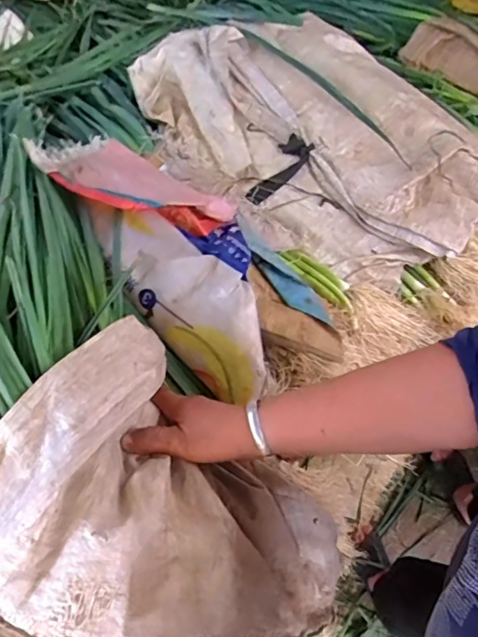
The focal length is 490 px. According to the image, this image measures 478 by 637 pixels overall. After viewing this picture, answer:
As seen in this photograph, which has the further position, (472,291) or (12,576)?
(472,291)

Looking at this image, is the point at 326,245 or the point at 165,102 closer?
the point at 326,245

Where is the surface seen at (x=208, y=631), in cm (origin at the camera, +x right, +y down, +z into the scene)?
(-2.2, 23.0, 35.2)

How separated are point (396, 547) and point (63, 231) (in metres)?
1.22

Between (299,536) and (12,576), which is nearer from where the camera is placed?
(12,576)

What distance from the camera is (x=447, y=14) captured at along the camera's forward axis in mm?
861

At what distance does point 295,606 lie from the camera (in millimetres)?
477

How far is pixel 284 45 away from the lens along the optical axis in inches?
31.12

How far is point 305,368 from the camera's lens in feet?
1.76

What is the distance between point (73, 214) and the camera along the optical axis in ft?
1.79

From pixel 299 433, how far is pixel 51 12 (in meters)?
1.01

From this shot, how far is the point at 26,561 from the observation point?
336mm

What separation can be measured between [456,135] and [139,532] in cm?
67.7

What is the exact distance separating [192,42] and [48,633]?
2.644 feet

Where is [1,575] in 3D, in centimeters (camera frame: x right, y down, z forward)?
(-15.5, 16.9, 32.8)

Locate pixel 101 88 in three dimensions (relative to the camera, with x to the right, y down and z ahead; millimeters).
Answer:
(-224, -379, 850)

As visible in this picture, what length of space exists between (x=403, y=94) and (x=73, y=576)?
75.0cm

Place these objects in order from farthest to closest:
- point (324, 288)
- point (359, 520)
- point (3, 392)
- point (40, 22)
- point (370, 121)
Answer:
point (359, 520) → point (40, 22) → point (370, 121) → point (324, 288) → point (3, 392)

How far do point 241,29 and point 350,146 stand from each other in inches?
10.55

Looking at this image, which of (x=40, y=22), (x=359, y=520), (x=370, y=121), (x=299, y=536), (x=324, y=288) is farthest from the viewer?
(x=359, y=520)

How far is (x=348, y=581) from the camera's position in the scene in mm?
1246

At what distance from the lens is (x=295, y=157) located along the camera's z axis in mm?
714

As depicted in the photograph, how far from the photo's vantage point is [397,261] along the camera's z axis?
674 mm
